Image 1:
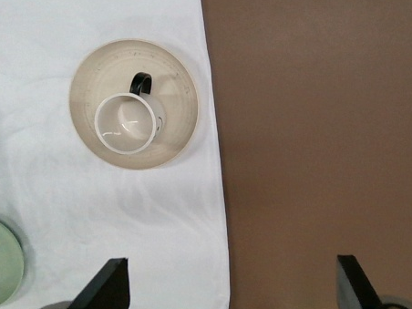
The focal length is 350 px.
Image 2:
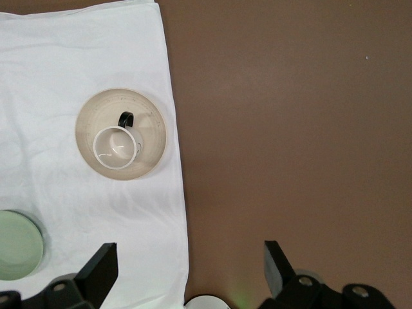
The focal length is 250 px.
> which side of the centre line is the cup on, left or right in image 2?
left
